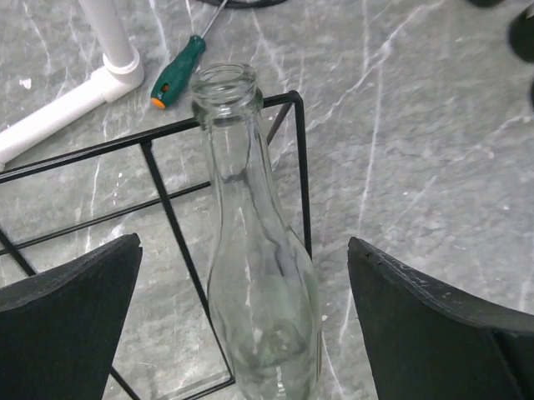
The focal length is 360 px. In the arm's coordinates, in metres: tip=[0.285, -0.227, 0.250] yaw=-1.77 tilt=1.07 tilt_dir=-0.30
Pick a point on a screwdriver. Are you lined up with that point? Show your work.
Screwdriver: at (173, 78)
Where the gripper would land if lowered straight down: (210, 256)
Gap right in the picture ≈ -0.047 m
Gap up in the picture ≈ 0.180 m
Picture right, in the arm's axes = (cos(yaw), sin(yaw)) = (cos(-1.77), sin(-1.77)) = (-0.198, -0.980)
Picture up, in the arm's axes = (-sin(yaw), cos(yaw)) = (0.980, -0.198)
Move = gap right × picture right + gap up × picture up = -0.047 × (-0.198, -0.980) + 0.180 × (0.980, -0.198) = (0.186, 0.010) m
New position = tip + move = (0.285, -0.227) + (0.186, 0.010) = (0.471, -0.217) m
Distance to move = √(0.186² + 0.010²) = 0.186 m
Lined up (within 0.02 m)? 0.186 ≥ 0.02, so no
